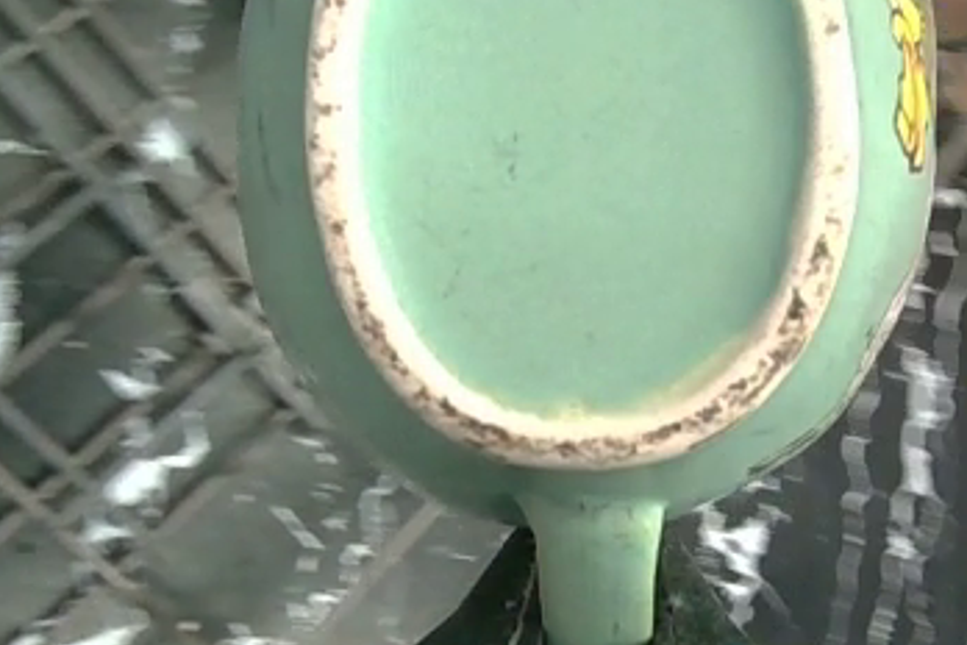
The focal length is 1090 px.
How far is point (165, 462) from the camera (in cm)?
30.5
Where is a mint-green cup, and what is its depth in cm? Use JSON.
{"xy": [590, 31], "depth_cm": 9.6}
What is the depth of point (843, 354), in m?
0.11
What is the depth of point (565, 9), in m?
0.10
